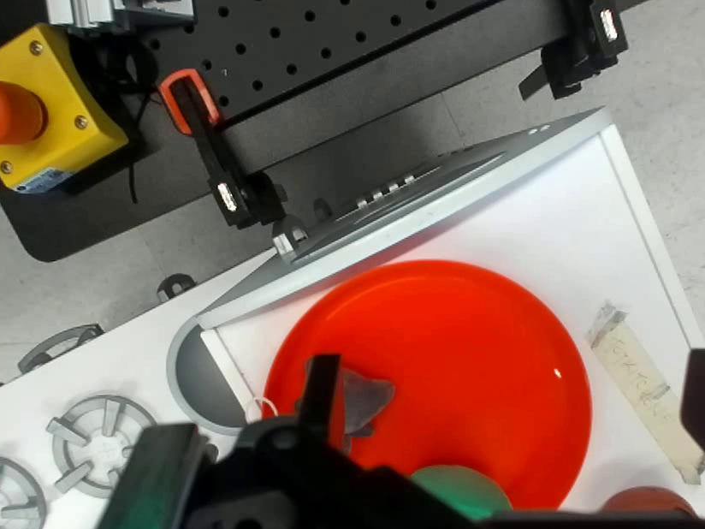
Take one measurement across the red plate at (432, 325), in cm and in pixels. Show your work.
Real size ≈ 17.3 cm
Edge pixels: (291, 331), (590, 413)
Size in the image = √((590 - 291)² + (413 - 331)²) = 310 px
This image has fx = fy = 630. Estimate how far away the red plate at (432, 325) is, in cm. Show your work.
Depth = focal length · real size / size in the image = 630 · 17.3 / 310 = 35.2 cm
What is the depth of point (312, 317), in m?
0.34
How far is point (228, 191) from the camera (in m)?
0.40
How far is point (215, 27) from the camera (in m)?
0.42
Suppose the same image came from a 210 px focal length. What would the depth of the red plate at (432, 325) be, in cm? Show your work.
Depth = focal length · real size / size in the image = 210 · 17.3 / 310 = 11.7 cm
